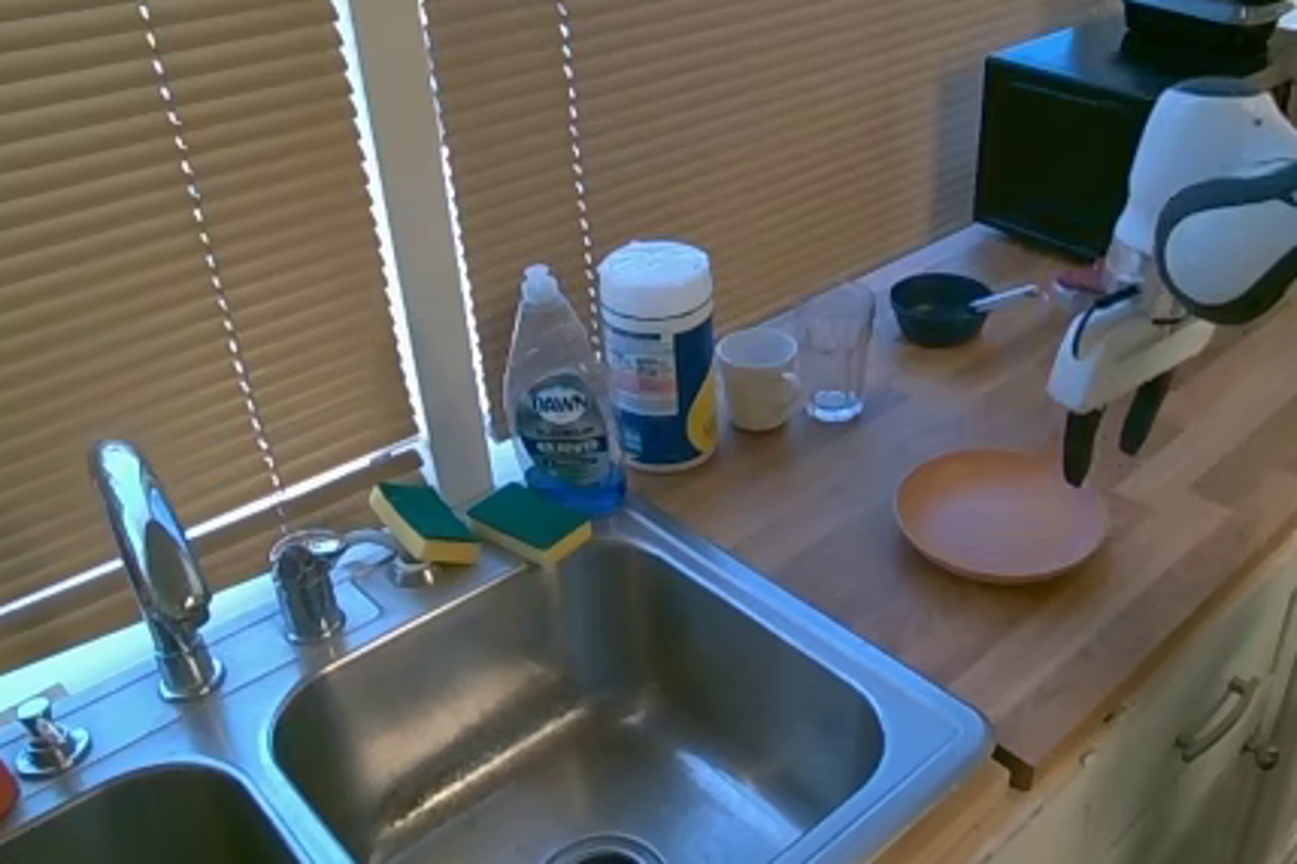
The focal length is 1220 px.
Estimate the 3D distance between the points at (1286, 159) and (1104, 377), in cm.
21.0
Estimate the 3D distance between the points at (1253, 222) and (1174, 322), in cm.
19.8
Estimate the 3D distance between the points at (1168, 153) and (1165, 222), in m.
0.09
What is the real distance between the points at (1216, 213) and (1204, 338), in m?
0.28
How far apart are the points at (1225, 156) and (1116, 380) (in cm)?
19.6
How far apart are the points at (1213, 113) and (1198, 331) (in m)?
0.23
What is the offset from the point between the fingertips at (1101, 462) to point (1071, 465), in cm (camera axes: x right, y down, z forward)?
-3.7, 0.0, -3.9
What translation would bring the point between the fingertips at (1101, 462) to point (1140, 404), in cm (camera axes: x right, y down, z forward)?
3.4, -5.1, -0.3
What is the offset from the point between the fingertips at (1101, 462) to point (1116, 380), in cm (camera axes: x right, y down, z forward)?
-1.7, -7.2, -10.2
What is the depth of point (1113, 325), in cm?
93.9
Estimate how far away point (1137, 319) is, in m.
0.96
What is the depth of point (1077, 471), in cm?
104.4
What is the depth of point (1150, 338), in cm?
99.3
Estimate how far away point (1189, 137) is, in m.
0.88
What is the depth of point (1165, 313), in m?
0.95
